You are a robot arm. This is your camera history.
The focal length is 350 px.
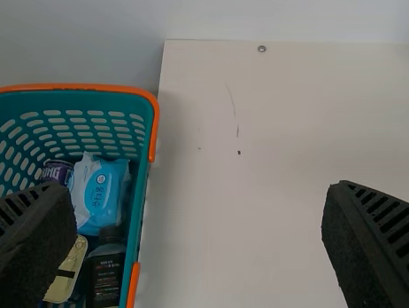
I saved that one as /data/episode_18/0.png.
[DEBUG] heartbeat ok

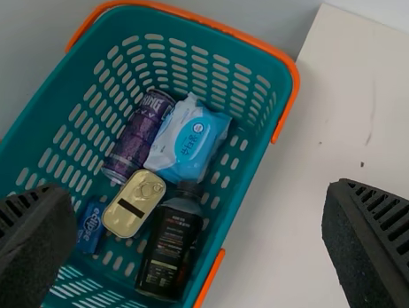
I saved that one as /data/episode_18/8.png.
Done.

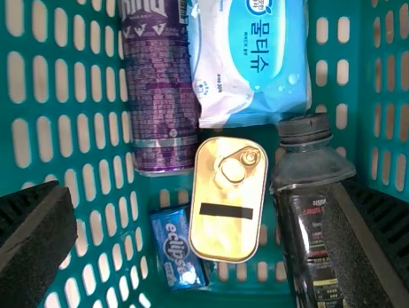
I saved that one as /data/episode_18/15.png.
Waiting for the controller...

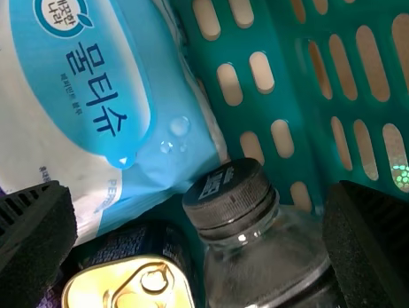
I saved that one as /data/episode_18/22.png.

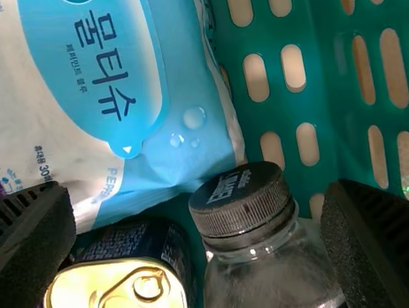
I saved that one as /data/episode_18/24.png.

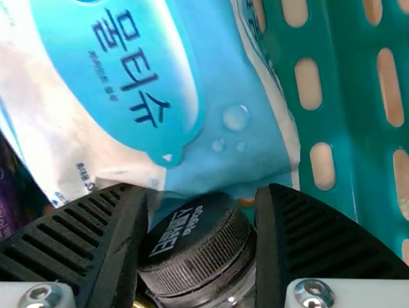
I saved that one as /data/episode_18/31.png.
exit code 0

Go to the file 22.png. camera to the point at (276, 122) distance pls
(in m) approx. 0.188 m
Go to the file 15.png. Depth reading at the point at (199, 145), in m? approx. 0.288 m
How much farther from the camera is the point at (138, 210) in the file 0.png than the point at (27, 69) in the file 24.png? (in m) 0.279 m
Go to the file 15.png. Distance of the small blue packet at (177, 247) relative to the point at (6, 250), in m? approx. 0.241 m
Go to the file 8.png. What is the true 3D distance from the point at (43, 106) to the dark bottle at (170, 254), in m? approx. 0.241 m
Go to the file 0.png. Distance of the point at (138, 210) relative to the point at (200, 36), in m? approx. 0.340 m
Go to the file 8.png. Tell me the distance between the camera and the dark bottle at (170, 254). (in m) approx. 0.460 m
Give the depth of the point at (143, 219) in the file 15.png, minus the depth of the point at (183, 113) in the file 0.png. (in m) -0.213 m
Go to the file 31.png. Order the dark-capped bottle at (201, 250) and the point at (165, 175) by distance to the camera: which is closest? the dark-capped bottle at (201, 250)
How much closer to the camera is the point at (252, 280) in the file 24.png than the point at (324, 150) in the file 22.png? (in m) 0.053 m
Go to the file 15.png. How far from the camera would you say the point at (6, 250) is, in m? approx. 0.084 m
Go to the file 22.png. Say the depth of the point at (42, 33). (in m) approx. 0.138 m
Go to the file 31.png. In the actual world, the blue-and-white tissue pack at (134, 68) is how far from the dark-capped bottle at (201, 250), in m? approx. 0.062 m
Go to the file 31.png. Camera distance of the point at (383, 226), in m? approx. 0.150 m
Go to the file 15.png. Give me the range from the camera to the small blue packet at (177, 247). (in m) approx. 0.316 m
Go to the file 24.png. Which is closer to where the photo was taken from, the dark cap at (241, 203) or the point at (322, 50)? the dark cap at (241, 203)
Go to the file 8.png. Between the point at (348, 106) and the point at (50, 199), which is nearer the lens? the point at (50, 199)
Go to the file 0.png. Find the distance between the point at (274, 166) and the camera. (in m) approx. 0.485 m
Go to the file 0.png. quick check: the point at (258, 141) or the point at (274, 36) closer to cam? the point at (258, 141)
